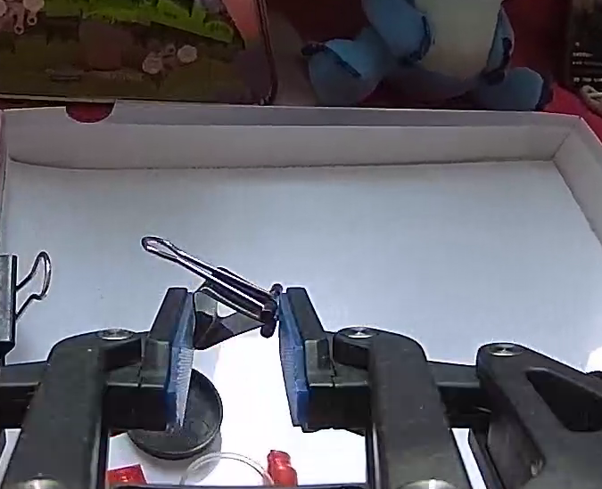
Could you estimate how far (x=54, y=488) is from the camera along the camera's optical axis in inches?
2.53

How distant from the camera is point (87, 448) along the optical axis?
72 mm

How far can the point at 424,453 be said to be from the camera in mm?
74

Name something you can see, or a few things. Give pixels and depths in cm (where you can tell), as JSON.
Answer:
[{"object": "black binder clip", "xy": [221, 289]}, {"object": "shallow white cardboard box", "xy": [297, 135], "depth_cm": 29.7}, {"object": "black cap", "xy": [177, 419]}]

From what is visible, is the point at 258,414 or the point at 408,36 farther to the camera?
the point at 408,36

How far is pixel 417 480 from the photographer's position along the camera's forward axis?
6.9cm

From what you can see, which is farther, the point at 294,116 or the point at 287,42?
the point at 287,42

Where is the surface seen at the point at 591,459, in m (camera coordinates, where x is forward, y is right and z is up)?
(0.069, 0.034, -0.026)

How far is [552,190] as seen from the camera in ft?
1.15

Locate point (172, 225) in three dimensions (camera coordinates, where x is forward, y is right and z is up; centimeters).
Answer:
(27.0, -5.3, 0.7)

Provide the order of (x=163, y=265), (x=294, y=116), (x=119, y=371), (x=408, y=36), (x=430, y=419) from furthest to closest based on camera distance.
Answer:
(x=408, y=36) > (x=294, y=116) > (x=163, y=265) > (x=119, y=371) > (x=430, y=419)

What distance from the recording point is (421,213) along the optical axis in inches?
12.31

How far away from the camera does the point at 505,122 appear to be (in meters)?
0.33

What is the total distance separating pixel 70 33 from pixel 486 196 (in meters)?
0.22

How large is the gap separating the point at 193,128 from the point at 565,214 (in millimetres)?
202

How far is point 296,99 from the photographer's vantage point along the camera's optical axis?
33.6cm

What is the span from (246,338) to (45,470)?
18.1 centimetres

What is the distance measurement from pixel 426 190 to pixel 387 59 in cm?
7.2
